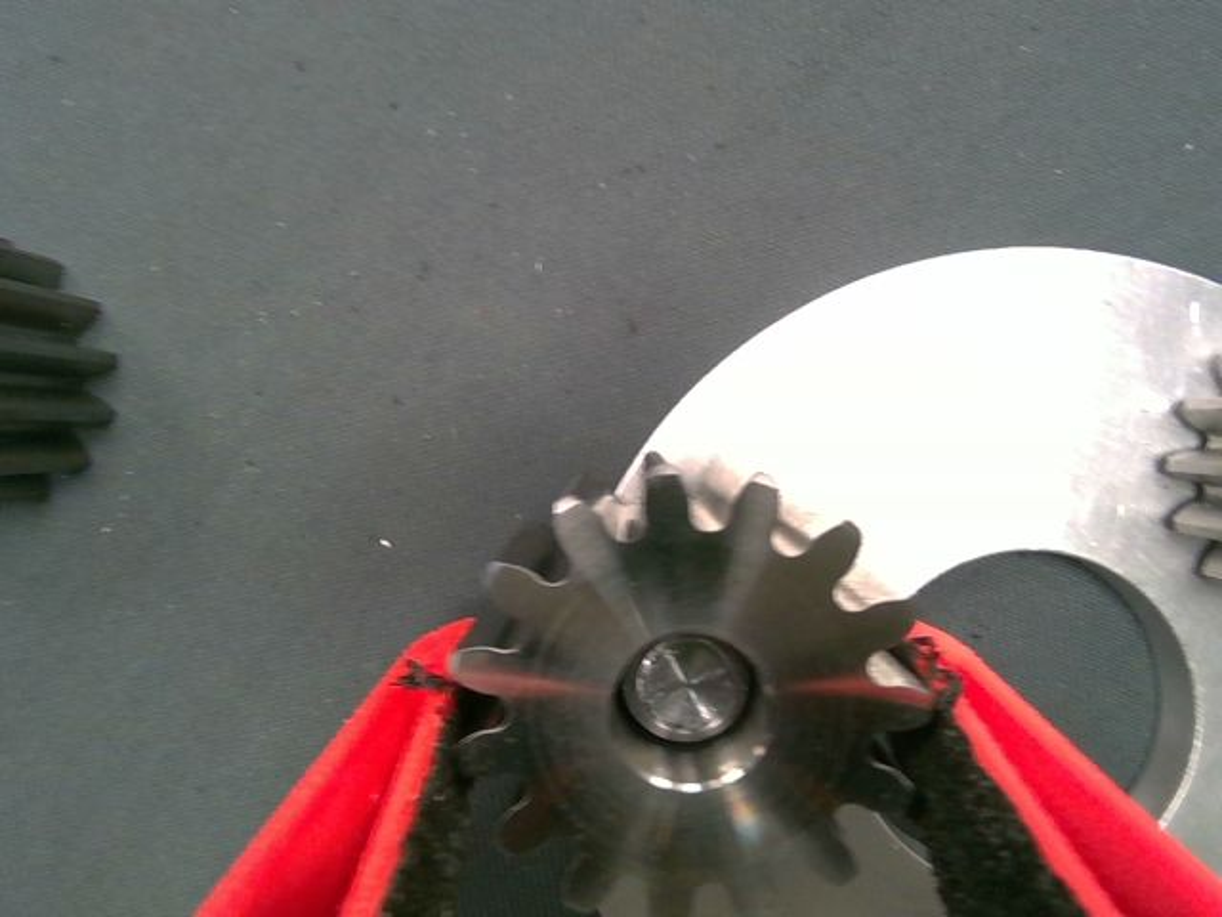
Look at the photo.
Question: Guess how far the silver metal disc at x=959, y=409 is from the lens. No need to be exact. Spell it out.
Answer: Eleven centimetres

